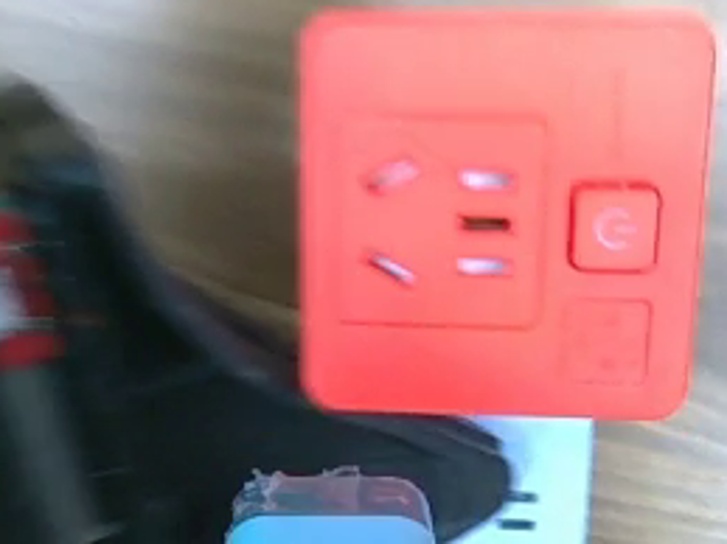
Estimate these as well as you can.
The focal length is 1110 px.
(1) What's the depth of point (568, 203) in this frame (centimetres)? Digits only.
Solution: 16.7
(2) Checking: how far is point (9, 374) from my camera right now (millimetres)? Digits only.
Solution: 139
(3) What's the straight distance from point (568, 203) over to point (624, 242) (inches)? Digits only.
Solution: 0.4
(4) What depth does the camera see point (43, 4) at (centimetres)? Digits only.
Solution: 26.0
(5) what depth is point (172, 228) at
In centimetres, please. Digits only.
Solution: 26.4
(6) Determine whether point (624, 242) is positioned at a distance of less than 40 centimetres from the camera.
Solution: Yes
